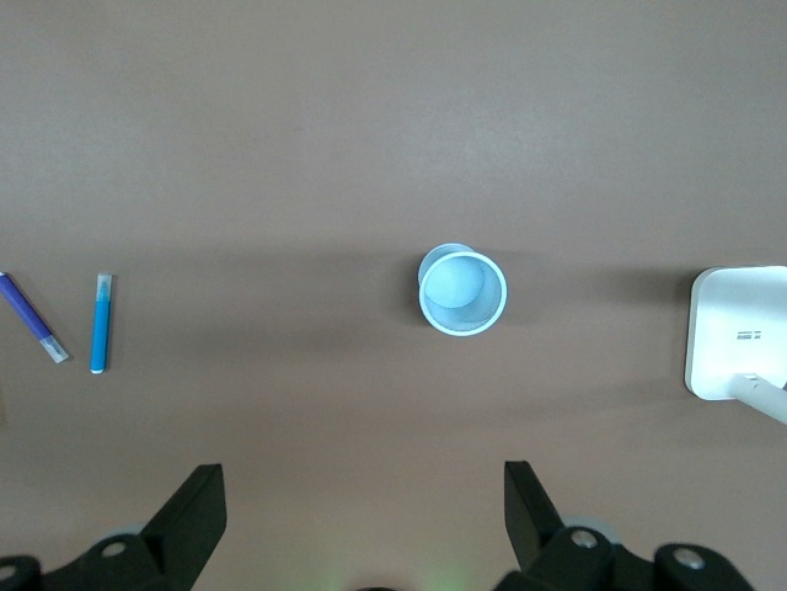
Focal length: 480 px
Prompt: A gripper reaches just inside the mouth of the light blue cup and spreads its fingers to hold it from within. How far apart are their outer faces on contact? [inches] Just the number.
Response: 3.2

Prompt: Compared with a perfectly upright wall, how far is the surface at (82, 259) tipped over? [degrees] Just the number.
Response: 90

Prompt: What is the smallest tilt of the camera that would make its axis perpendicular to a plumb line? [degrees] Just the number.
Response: 77

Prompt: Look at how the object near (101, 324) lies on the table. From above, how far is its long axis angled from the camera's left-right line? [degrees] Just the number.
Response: 80

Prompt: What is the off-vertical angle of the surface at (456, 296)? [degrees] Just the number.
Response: 88

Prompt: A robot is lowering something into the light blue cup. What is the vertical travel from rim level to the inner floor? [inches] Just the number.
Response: 3.6

